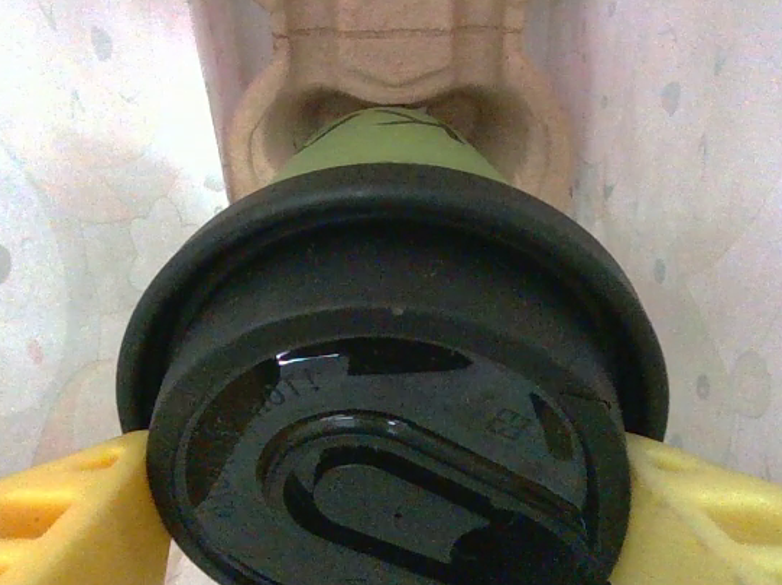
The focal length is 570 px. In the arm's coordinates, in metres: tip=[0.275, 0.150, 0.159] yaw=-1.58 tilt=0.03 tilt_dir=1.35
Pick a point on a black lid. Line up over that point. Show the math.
Black lid: at (395, 480)
Going straight down, the gripper lands at: (385, 465)
Offset right in the image ≈ 0.001 m
Offset up in the image ≈ 0.013 m (measured in the arm's xy plane; from this camera angle, the point appears below the landing spot)
Image right, in the arm's axes = (cos(yaw), sin(yaw)) = (cos(-1.58), sin(-1.58)) = (-0.009, -1.000)
Image up, in the arm's axes = (-sin(yaw), cos(yaw)) = (1.000, -0.009)
Move = offset right × image right + offset up × image up = 0.001 × (-0.009, -1.000) + 0.013 × (1.000, -0.009) = (0.013, -0.001) m
New position = tip + move = (0.275, 0.150) + (0.013, -0.001) = (0.288, 0.149) m
Length of the move = √(0.013² + (-0.001)²) = 0.013 m
Lined up before the move (within 0.02 m)? 0.013 < 0.02, so yes
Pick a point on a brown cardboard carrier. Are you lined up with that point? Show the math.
Brown cardboard carrier: at (395, 18)
Going straight down, the gripper lands at: (385, 465)
Offset right in the image ≈ -0.001 m
Offset up in the image ≈ 0.062 m
Image right, in the arm's axes = (cos(yaw), sin(yaw)) = (cos(-1.58), sin(-1.58)) = (-0.009, -1.000)
Image up, in the arm's axes = (-sin(yaw), cos(yaw)) = (1.000, -0.009)
Move = offset right × image right + offset up × image up = -0.001 × (-0.009, -1.000) + 0.062 × (1.000, -0.009) = (0.062, 0.000) m
New position = tip + move = (0.275, 0.150) + (0.062, 0.000) = (0.337, 0.150) m
Length of the move = √(0.062² + 0.000²) = 0.062 m
Lined up (within 0.02 m)? 0.062 ≥ 0.02, so no
